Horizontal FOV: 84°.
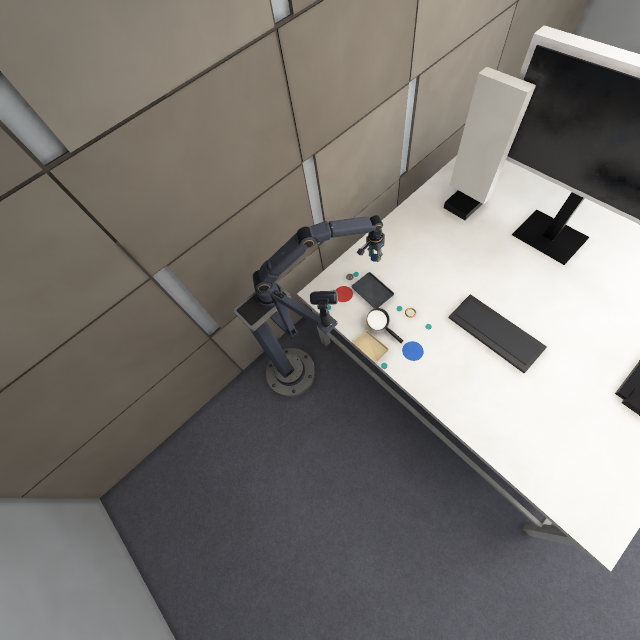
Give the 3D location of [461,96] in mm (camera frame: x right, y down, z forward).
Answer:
(960, -1516, 2414)

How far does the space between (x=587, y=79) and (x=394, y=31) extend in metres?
0.841

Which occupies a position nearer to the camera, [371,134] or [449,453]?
[371,134]

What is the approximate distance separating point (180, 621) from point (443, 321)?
2.256 meters

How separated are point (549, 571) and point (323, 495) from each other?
129.5 cm

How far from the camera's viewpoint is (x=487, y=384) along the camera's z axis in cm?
170.4

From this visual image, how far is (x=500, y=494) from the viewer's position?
2.132 metres

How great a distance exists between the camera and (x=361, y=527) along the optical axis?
7.024ft

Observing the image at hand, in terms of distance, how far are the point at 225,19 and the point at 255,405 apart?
2.125m

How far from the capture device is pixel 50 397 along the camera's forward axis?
1.573 metres

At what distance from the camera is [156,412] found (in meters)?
2.225

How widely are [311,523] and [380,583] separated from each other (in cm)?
49.2

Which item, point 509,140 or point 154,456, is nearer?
point 509,140

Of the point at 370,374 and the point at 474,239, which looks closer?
the point at 474,239

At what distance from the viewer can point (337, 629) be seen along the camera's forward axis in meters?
1.941

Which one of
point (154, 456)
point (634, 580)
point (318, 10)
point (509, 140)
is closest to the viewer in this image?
point (318, 10)

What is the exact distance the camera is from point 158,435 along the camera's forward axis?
2414 mm

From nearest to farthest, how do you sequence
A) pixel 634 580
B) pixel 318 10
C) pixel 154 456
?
pixel 318 10 < pixel 634 580 < pixel 154 456

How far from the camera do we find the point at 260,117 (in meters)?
1.431

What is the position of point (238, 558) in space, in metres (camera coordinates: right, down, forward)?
(-0.491, 1.437, 2.145)

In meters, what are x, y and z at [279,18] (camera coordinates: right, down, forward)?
(-0.143, -1.068, 1.261)

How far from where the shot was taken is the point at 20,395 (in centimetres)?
145.9

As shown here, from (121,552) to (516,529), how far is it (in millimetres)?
2357
